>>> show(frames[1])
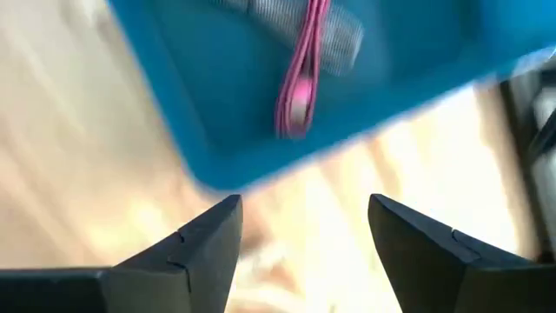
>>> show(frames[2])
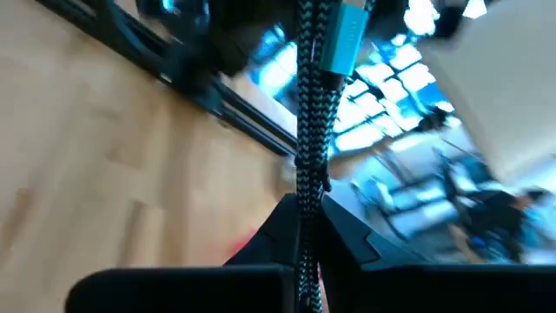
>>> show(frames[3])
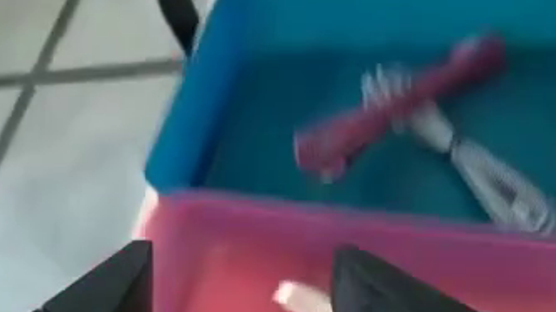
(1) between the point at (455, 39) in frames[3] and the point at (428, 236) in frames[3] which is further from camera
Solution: The point at (455, 39) in frames[3].
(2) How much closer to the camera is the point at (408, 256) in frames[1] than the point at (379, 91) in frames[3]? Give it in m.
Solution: 0.331 m.
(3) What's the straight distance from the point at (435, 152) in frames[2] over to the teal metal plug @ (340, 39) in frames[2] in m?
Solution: 3.639 m.
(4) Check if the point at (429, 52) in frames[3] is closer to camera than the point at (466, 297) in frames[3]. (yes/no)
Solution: No.
